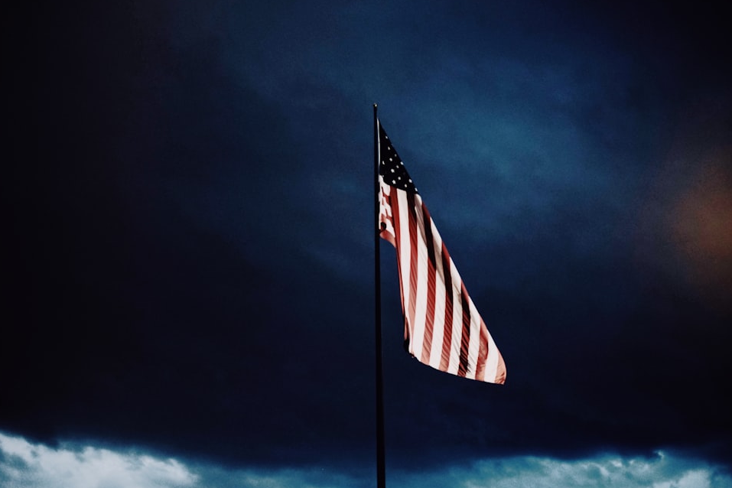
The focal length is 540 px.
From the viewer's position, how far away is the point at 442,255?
12146mm

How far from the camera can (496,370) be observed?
40.3ft

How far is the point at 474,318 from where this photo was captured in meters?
12.3

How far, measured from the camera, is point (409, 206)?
1194cm

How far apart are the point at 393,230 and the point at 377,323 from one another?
2.49 meters

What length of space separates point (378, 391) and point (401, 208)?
4.18 meters

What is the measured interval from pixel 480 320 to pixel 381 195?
3.82 metres

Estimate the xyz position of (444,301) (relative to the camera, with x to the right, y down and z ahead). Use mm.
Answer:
(1731, 1269, 11941)

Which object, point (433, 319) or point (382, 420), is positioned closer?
point (382, 420)

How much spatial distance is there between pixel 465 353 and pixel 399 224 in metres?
3.23

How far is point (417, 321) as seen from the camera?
11.1 meters

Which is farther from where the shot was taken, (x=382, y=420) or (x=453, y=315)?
(x=453, y=315)

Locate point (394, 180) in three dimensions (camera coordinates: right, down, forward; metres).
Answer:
(0.62, -1.38, 11.93)

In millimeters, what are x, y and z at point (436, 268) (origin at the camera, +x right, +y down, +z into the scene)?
(1547, 530, 11952)

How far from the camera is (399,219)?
11.7m

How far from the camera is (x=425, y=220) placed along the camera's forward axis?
1211 centimetres

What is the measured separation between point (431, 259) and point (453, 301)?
1.11 metres

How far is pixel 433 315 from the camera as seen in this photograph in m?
11.6

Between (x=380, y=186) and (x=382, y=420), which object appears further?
(x=380, y=186)

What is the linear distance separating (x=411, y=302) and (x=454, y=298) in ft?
5.09

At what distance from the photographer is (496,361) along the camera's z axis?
40.5 feet
